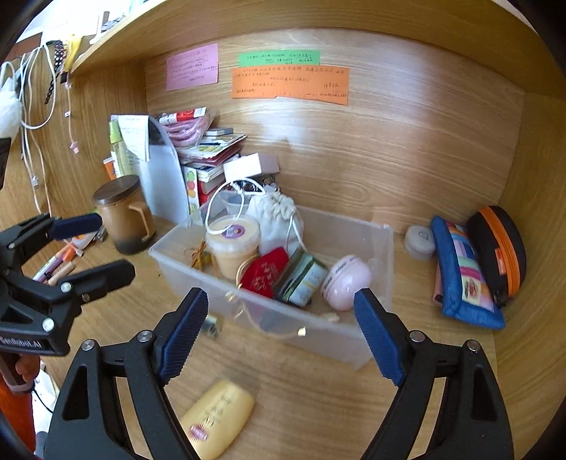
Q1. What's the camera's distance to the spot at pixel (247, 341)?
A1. It's about 8.5 in away.

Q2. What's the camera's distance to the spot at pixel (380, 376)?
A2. It's about 7.0 in away.

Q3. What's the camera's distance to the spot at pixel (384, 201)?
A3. It's about 13.9 in away.

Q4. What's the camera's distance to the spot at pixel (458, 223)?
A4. It's about 11.9 in away.

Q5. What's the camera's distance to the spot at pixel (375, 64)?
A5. It's about 8.9 in away.

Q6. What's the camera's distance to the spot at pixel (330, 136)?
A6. It's about 12.9 in away.

